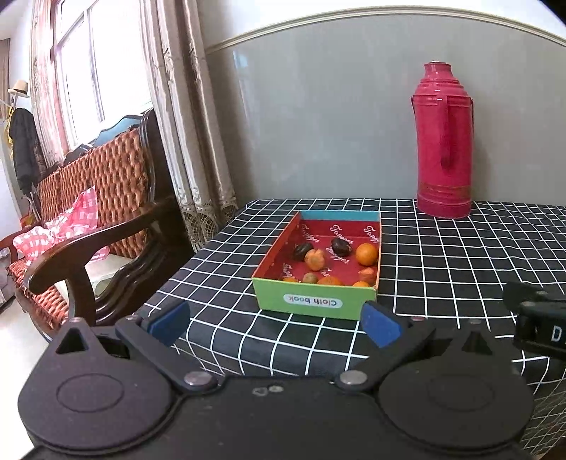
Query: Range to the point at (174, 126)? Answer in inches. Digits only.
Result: 27.2
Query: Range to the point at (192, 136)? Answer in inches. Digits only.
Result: 27.6
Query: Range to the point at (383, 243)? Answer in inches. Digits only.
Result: 19.0
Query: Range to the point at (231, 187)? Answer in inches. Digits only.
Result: 32.4
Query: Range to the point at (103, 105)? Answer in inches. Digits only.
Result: 42.2
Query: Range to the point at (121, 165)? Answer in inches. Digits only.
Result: 33.5
